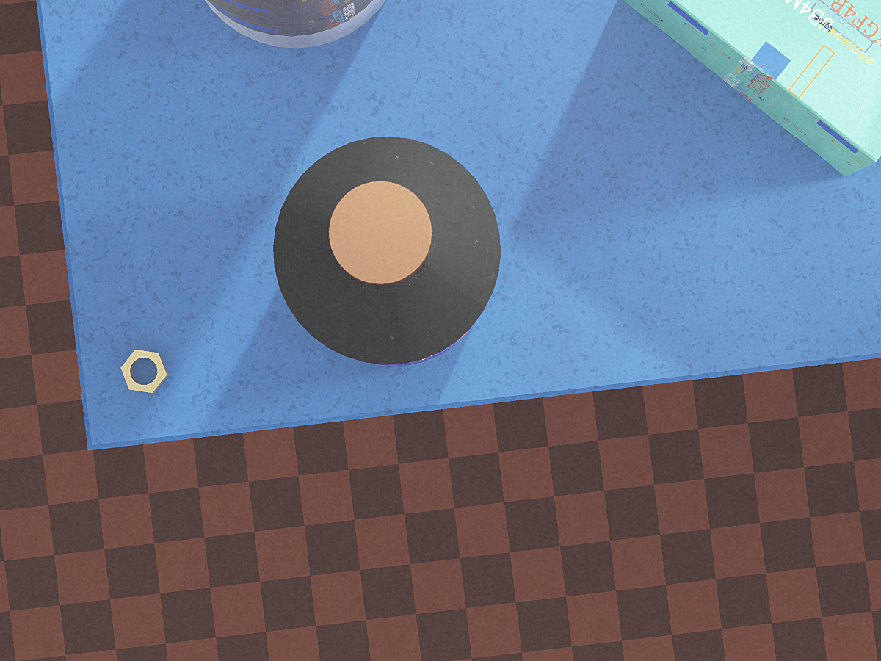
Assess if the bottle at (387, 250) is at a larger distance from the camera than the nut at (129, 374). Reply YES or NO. NO
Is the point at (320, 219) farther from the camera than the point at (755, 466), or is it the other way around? point at (755, 466)
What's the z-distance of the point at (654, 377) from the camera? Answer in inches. 43.8
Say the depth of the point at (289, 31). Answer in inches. 41.7
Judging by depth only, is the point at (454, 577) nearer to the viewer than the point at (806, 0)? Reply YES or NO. NO
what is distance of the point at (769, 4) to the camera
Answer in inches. 40.8
